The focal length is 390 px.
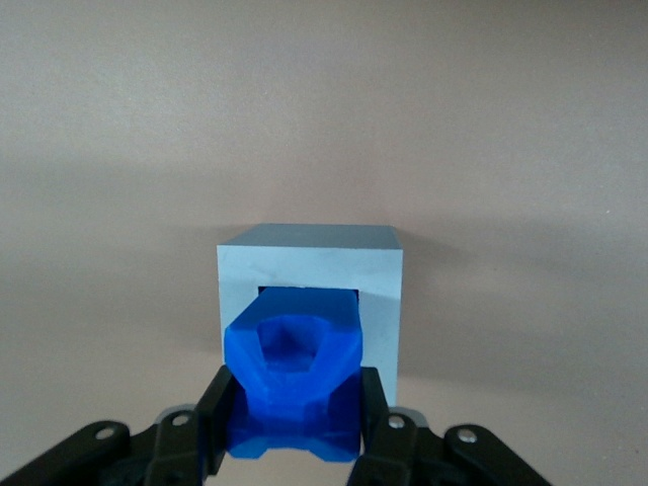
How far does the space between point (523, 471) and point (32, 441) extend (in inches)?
14.58

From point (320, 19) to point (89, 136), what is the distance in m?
0.170

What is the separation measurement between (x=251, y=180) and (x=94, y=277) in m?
0.136

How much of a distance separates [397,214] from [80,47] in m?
0.233

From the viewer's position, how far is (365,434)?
0.119 meters

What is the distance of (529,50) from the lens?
233 mm

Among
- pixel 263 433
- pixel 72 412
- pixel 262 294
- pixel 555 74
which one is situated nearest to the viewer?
pixel 263 433

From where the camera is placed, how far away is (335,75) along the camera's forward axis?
243 mm

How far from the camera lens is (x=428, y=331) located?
0.882ft

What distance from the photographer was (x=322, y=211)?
0.849 ft

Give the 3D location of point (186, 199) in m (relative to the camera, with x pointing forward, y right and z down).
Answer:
(0.264, -0.096, -0.030)

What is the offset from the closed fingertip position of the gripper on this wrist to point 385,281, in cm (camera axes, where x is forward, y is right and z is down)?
(3.0, 3.6, -3.5)

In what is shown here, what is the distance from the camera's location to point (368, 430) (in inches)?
4.43

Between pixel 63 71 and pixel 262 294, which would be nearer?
pixel 262 294

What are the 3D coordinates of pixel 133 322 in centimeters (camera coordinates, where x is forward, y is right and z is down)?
(28.3, -14.3, 5.8)

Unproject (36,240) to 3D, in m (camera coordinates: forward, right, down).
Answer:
(0.277, -0.209, -0.002)

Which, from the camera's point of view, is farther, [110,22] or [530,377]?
[530,377]

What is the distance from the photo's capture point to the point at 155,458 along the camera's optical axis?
8.6cm

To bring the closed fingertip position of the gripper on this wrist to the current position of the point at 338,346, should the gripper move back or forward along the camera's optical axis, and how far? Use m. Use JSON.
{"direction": "back", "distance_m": 0.029}

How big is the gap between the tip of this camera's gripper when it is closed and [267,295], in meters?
0.038

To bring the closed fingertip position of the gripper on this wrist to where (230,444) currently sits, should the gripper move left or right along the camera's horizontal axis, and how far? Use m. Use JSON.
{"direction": "left", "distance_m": 0.021}

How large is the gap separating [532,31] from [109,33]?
0.862 ft

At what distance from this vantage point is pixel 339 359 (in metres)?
0.123

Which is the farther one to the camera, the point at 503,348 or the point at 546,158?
the point at 503,348

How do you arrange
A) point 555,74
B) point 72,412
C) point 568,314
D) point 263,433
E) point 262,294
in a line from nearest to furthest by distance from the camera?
point 263,433 → point 262,294 → point 555,74 → point 568,314 → point 72,412

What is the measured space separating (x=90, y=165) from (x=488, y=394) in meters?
0.319

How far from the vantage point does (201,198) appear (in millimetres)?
263
